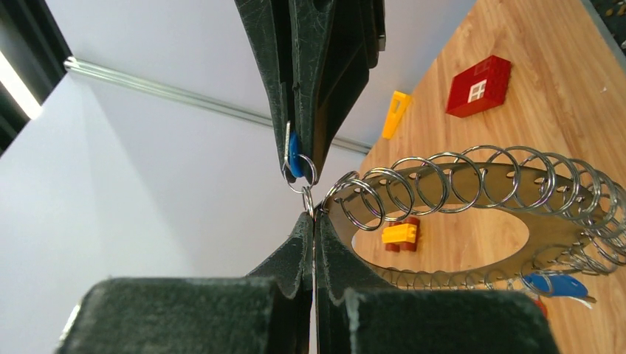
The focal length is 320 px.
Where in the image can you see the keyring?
(443, 221)

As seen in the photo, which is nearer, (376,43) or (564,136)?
(376,43)

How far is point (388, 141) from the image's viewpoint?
85.8 centimetres

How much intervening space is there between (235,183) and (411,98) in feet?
1.728

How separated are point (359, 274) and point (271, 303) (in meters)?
0.049

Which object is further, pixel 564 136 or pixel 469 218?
pixel 469 218

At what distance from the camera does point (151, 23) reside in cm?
79.5

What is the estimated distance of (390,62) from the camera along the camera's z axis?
793 mm

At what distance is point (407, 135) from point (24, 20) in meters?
2.571

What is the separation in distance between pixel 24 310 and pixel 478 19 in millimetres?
1053

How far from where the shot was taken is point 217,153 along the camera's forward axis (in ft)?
3.071

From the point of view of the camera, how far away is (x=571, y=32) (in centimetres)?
36.4

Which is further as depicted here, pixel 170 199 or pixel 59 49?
pixel 59 49

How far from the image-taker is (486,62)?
0.455 metres

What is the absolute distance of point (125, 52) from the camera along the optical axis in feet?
2.909

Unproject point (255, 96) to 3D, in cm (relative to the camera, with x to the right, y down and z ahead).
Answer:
(-18.9, -25.2, 95.8)

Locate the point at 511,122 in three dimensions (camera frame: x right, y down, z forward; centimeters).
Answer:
(25.5, -7.6, 42.0)

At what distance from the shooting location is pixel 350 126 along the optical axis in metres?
1.013
